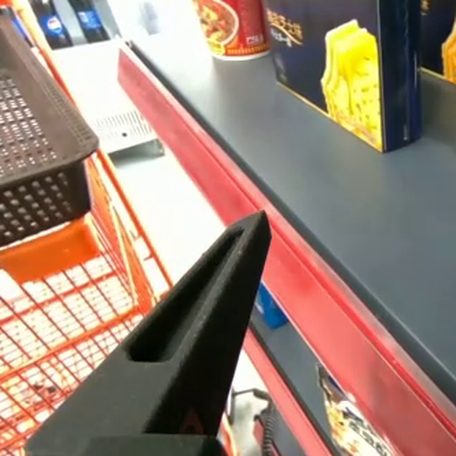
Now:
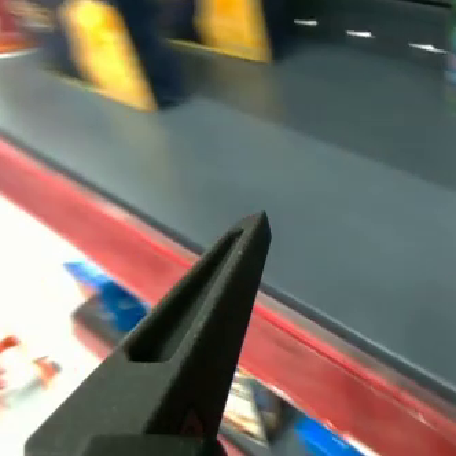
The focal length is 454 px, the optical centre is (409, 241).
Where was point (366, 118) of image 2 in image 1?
out of view
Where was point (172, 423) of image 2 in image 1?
on the gripper
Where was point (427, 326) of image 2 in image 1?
out of view
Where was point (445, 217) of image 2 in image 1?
out of view
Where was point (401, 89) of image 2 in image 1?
out of view
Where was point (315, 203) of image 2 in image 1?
out of view
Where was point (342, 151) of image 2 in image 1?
out of view
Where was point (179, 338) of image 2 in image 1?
on the gripper
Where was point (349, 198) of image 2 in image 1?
out of view
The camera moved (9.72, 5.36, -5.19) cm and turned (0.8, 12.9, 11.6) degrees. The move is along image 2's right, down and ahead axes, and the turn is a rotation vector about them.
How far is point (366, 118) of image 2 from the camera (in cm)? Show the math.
Match in image 1: out of view, so can't triangulate
Depth by eye: about 33.1 cm
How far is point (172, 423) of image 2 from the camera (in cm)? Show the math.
Match in image 1: it moves with the camera, so can't triangulate
Depth by eye: about 7.1 cm
